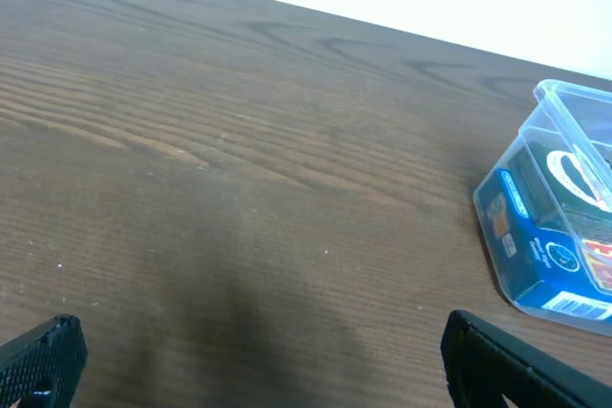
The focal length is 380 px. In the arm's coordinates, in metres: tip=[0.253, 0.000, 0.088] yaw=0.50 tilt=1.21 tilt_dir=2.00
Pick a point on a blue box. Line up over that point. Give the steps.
Blue box: pixel (549, 239)
Spot straight below the gripper: below the picture
Gap right in the picture ≈ 0.202 m
Gap up in the picture ≈ 0.103 m
Picture right, in the arm's axes = (cos(yaw), sin(yaw)) = (cos(0.50), sin(0.50)) = (0.878, 0.479)
Picture up, in the arm's axes = (-sin(yaw), cos(yaw)) = (-0.479, 0.878)
Move = gap right × picture right + gap up × picture up = 0.202 × (0.878, 0.479) + 0.103 × (-0.479, 0.878) = (0.128, 0.187) m
Target = tip + move = (0.253, 0.000) + (0.128, 0.187) = (0.381, 0.187) m
Distance to move = √(0.128² + 0.187²) = 0.227 m
Lined up to begin with (within 0.02 m)? 0.227 ≥ 0.02, so no
